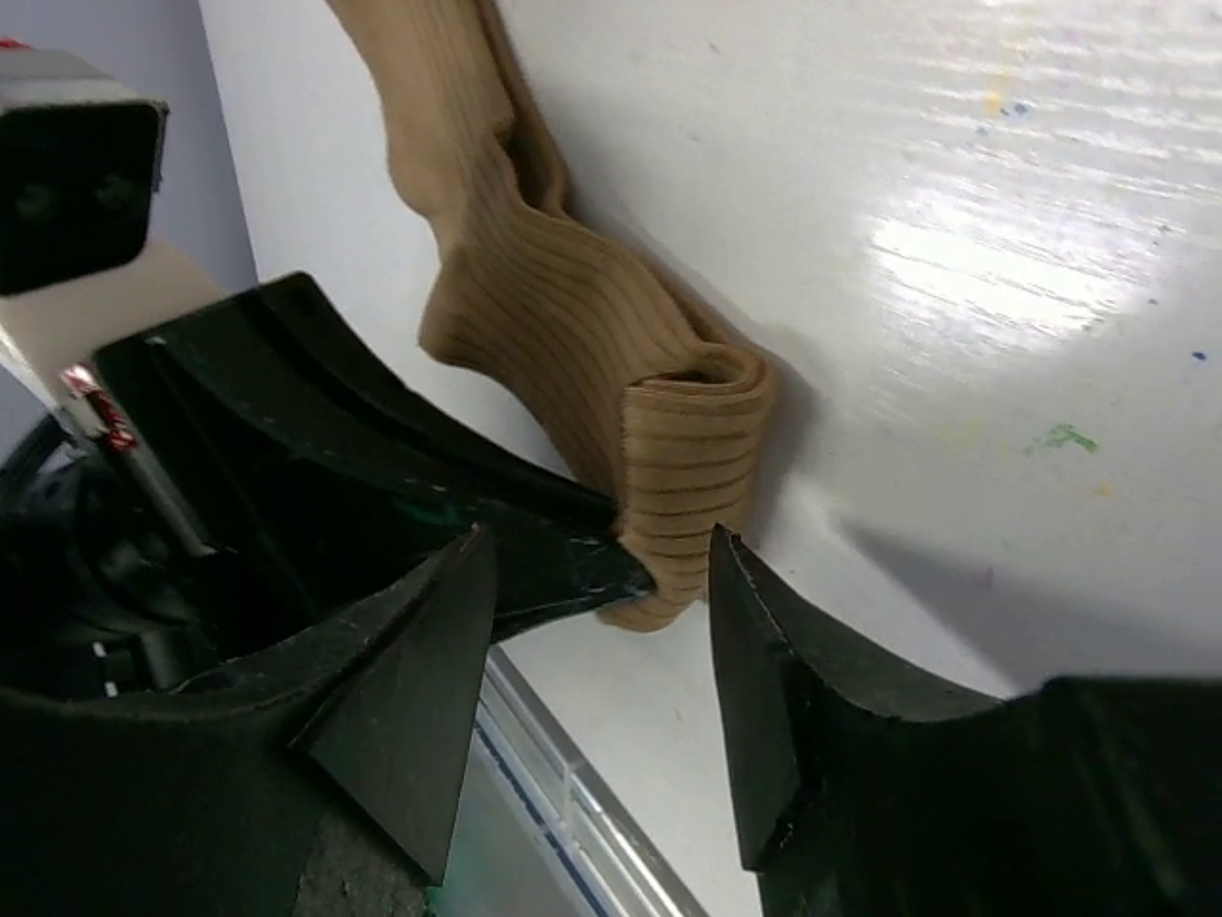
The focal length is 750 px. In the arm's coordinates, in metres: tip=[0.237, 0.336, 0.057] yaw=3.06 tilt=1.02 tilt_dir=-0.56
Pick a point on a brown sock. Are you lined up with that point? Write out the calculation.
Brown sock: pixel (646, 392)
Spot straight below the gripper: (718, 502)
Error right in the picture ≈ -0.009 m
Error up in the picture ≈ 0.026 m
Picture right, in the arm's axes = (cos(yaw), sin(yaw)) = (cos(3.06), sin(3.06)) = (-0.997, 0.082)
Picture up, in the arm's axes = (-sin(yaw), cos(yaw)) = (-0.082, -0.997)
Move = error right × picture right + error up × picture up = -0.009 × (-0.997, 0.082) + 0.026 × (-0.082, -0.997) = (0.007, -0.027) m
Target = tip + move = (0.237, 0.336) + (0.007, -0.027) = (0.244, 0.309) m
Length of the move = √(0.007² + (-0.027)²) = 0.028 m
Lined up (within 0.02 m)? 0.028 ≥ 0.02, so no
